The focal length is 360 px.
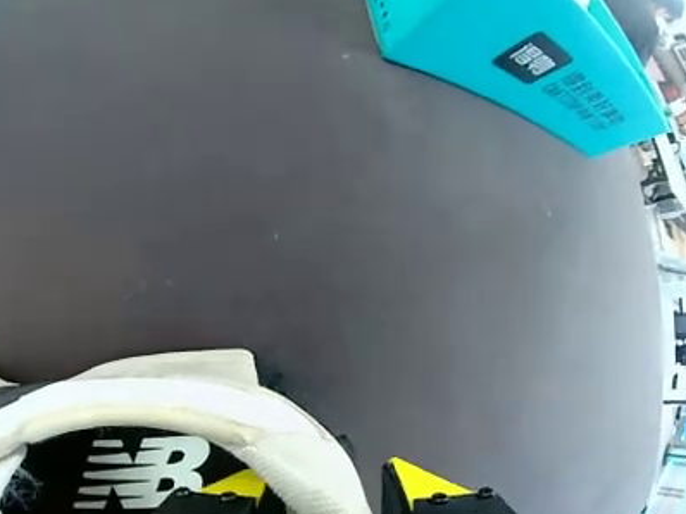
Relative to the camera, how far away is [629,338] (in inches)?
15.34

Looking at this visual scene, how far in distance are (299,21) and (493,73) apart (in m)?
0.161

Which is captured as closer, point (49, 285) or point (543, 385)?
point (49, 285)

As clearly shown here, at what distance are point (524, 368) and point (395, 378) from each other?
0.131m

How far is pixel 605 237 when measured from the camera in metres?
0.387

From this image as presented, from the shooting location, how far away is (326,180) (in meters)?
0.205

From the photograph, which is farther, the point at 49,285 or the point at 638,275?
the point at 638,275

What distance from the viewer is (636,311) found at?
0.419m

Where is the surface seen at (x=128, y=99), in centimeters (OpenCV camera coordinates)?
(-11.5, -9.3, 16.2)

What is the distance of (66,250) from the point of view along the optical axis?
0.135 meters

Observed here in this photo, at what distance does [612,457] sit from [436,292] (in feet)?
1.298

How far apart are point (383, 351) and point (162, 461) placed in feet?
0.438

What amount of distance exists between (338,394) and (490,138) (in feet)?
0.817

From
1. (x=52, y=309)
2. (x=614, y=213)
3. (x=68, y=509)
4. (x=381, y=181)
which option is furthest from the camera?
(x=614, y=213)

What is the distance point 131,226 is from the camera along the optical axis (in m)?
0.152

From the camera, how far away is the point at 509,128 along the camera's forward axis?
0.314 m

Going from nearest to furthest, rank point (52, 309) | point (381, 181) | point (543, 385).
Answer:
point (52, 309), point (381, 181), point (543, 385)

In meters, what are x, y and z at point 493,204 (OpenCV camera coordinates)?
(0.120, -0.046, 0.273)

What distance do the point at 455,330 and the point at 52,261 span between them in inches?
9.31

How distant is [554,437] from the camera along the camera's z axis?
0.265 meters

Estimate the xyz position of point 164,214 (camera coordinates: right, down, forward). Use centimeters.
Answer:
(-8.5, -2.3, 16.1)

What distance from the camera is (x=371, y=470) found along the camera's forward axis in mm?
179

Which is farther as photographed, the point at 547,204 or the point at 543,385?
the point at 547,204
